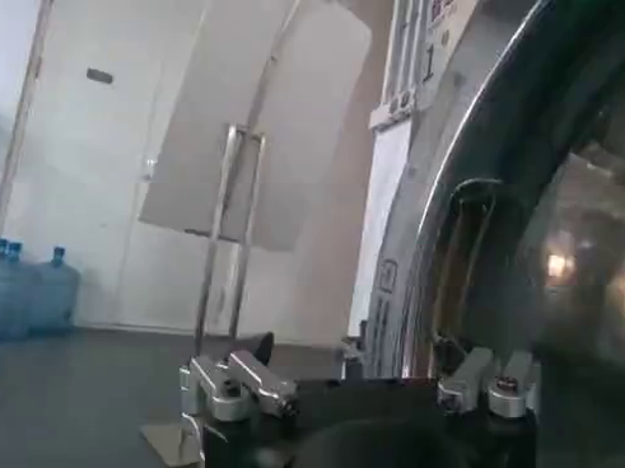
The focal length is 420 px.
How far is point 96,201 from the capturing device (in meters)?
2.485

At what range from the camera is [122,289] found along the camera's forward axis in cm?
250.4

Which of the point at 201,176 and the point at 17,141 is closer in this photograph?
the point at 201,176

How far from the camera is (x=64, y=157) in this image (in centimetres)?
244.2

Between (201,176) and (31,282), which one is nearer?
(201,176)

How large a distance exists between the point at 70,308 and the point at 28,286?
0.284m

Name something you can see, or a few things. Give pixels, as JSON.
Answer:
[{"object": "door", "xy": [612, 256]}, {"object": "stand", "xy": [225, 169]}]

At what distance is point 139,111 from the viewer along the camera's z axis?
2.593 m

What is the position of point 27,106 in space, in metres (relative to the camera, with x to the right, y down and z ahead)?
(-1.554, -0.697, 2.392)

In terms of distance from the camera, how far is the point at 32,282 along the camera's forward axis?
6.866 feet

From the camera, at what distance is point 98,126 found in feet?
8.247

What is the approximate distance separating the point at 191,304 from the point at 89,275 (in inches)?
22.97

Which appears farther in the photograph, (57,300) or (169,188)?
(57,300)

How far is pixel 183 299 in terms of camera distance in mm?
2606

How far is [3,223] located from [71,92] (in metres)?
0.813

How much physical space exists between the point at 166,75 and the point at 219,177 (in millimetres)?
1728

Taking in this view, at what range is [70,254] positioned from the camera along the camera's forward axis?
242.0cm

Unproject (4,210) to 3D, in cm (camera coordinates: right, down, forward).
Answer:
(-163.5, -12.4, 232.5)
